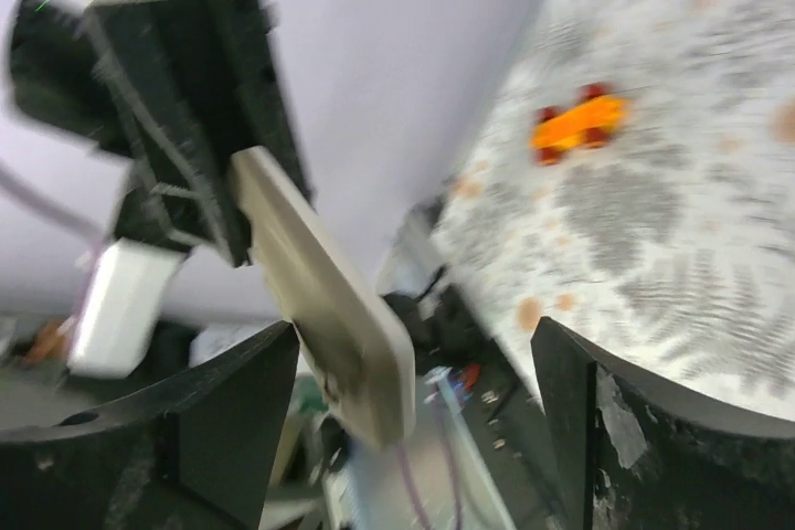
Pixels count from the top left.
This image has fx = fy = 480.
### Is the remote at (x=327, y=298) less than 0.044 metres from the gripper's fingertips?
yes

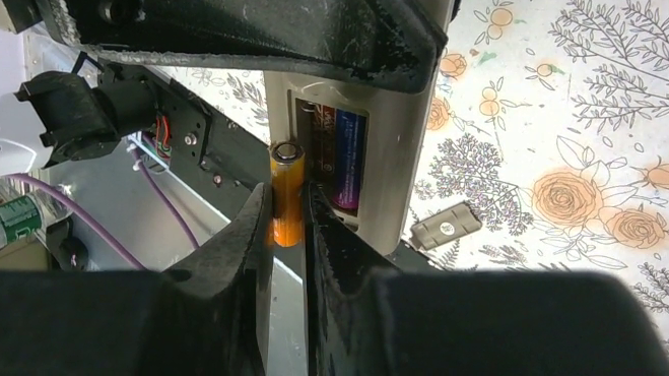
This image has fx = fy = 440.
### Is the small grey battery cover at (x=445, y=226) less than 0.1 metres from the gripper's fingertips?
no

